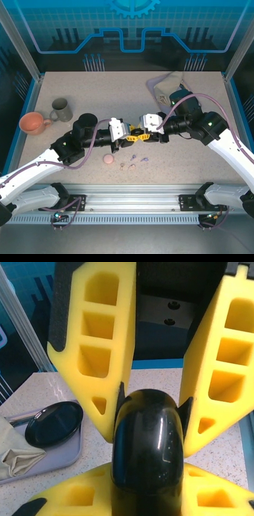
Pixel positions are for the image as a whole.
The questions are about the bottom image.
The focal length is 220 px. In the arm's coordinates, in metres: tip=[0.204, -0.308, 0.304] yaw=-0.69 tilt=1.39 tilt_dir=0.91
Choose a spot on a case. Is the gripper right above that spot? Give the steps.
Case: pixel (146, 447)
Where the gripper would land: (146, 476)
Offset right in the picture ≈ 0.007 m
Offset up in the picture ≈ -0.016 m, after correcting for the viewing angle (in raw pixels, the point is above the landing spot)
Picture right, in the arm's axes = (cos(yaw), sin(yaw)) = (cos(-0.69), sin(-0.69)) = (0.771, -0.637)
Picture up, in the arm's axes = (-sin(yaw), cos(yaw)) = (0.637, 0.771)
Move = offset right × picture right + offset up × picture up = 0.007 × (0.771, -0.637) + (-0.016) × (0.637, 0.771) = (-0.005, -0.017) m
New position = tip + move = (0.204, -0.308) + (-0.005, -0.017) = (0.199, -0.325) m
Length of the move = √((-0.005)² + (-0.017)²) = 0.018 m
Lined up (within 0.02 m)? 0.018 < 0.02, so yes
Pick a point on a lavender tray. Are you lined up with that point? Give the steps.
Lavender tray: pixel (68, 454)
Where the gripper would land: (146, 476)
Offset right in the picture ≈ -0.228 m
Offset up in the picture ≈ 0.248 m
Picture right, in the arm's axes = (cos(yaw), sin(yaw)) = (cos(-0.69), sin(-0.69)) = (0.771, -0.637)
Picture up, in the arm's axes = (-sin(yaw), cos(yaw)) = (0.637, 0.771)
Move = offset right × picture right + offset up × picture up = -0.228 × (0.771, -0.637) + 0.248 × (0.637, 0.771) = (-0.018, 0.336) m
New position = tip + move = (0.204, -0.308) + (-0.018, 0.336) = (0.186, 0.028) m
Length of the move = √((-0.018)² + 0.336²) = 0.336 m
Lined up (within 0.02 m)? 0.336 ≥ 0.02, so no
